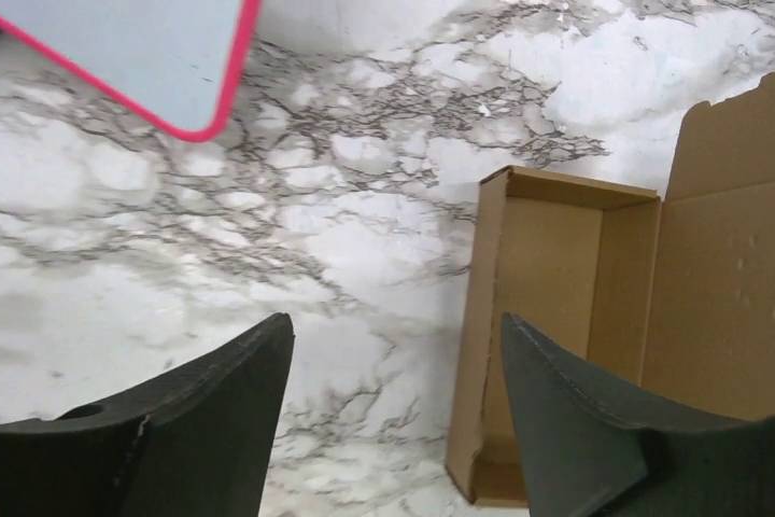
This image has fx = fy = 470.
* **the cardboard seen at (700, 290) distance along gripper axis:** 4.9 cm.
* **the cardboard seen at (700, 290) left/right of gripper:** Right.
